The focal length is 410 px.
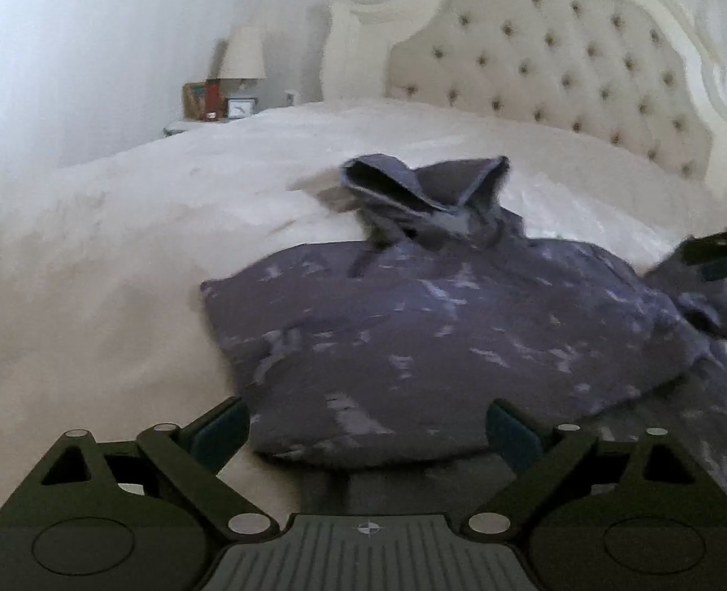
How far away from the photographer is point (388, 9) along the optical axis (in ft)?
4.192

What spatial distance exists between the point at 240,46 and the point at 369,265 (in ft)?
5.085

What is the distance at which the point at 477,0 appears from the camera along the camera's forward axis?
1157 millimetres

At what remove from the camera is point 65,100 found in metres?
0.929

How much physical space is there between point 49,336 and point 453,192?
1.469 feet

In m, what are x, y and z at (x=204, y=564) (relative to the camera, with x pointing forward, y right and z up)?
(0.049, -0.024, -0.040)

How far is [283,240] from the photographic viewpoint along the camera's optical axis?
0.351 m

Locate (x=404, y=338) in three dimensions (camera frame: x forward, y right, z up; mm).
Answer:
(252, 25, -26)

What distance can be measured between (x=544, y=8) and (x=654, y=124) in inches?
22.63

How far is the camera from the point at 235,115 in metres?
1.432

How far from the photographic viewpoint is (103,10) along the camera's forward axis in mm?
909

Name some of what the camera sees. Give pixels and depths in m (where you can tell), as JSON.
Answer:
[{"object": "headboard", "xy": [565, 55], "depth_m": 1.146}, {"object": "hoodie", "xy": [426, 329]}]

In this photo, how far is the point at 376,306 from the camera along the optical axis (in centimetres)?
28.1

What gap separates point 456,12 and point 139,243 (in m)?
1.430

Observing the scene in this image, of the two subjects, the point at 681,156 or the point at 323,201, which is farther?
the point at 681,156

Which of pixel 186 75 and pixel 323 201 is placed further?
pixel 186 75

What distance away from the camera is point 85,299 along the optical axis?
0.229m
